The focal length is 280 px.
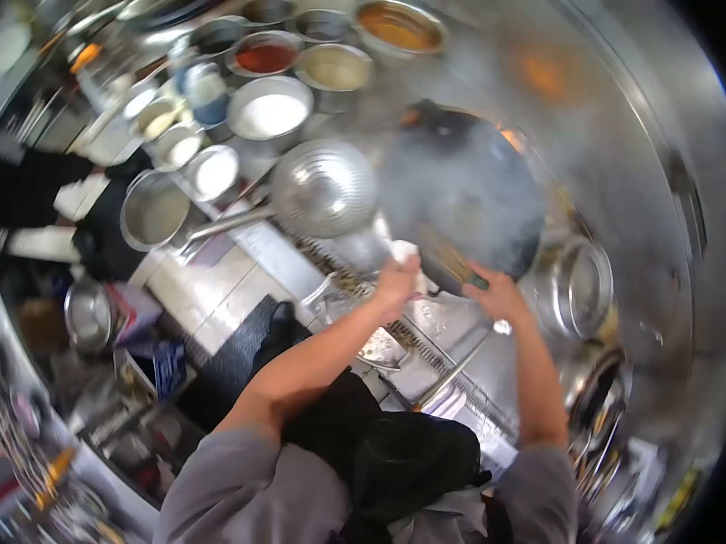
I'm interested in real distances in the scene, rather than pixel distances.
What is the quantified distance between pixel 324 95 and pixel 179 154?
39.7cm

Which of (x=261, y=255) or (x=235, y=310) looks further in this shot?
(x=235, y=310)

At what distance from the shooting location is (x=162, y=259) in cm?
121.1

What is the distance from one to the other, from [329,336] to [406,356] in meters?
0.337

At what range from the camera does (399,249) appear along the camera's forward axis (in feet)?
1.683

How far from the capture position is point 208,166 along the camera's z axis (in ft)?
1.604

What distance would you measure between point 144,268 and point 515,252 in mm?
1641

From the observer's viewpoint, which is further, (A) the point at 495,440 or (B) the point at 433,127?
(A) the point at 495,440

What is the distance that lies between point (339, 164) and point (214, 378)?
1.265 metres

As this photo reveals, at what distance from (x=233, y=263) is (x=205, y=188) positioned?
0.950 meters

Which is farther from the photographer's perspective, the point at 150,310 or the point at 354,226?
the point at 150,310

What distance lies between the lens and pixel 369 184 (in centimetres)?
61.8

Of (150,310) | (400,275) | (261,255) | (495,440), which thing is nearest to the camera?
(400,275)

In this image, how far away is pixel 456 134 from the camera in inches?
24.10

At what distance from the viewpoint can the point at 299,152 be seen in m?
0.611

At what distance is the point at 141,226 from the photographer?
64.6 centimetres

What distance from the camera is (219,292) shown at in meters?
1.312

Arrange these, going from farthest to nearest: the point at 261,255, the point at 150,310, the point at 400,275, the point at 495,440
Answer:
the point at 150,310 → the point at 495,440 → the point at 261,255 → the point at 400,275

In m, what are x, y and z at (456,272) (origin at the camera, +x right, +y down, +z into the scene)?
(0.198, 0.001, 0.571)

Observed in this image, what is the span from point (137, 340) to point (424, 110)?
58.30 inches

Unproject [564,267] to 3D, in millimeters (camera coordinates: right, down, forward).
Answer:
(660, -12, 738)

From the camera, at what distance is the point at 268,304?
1348 mm

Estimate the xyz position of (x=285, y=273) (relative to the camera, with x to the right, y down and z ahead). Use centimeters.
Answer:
(-17.2, 0.5, 60.7)
